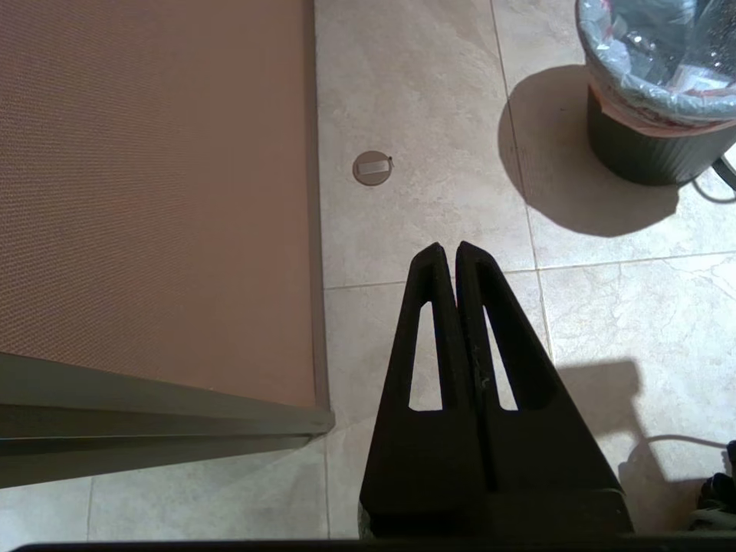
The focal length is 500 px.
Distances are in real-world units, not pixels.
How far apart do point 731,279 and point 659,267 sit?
3.93 inches

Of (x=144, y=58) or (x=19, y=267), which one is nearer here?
(x=19, y=267)

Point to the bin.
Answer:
[644, 156]

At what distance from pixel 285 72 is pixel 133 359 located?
18.92 inches

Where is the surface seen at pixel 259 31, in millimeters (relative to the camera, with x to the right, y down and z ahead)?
(-109, -246, 516)

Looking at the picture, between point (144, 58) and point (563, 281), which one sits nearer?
point (144, 58)

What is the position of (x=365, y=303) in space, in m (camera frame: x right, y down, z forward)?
(-0.003, 0.038, 0.693)

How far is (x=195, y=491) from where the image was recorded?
64.9cm

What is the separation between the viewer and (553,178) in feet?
2.439

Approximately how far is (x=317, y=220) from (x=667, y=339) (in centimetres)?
50.7

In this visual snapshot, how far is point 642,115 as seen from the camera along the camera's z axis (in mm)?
471

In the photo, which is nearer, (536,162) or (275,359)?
(275,359)

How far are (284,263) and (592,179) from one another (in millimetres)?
498

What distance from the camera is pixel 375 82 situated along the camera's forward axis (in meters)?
0.833

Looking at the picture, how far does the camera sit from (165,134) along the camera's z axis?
28.5cm

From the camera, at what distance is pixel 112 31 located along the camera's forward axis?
0.789ft

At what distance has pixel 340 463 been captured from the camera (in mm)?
641

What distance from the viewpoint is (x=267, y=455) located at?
2.148ft
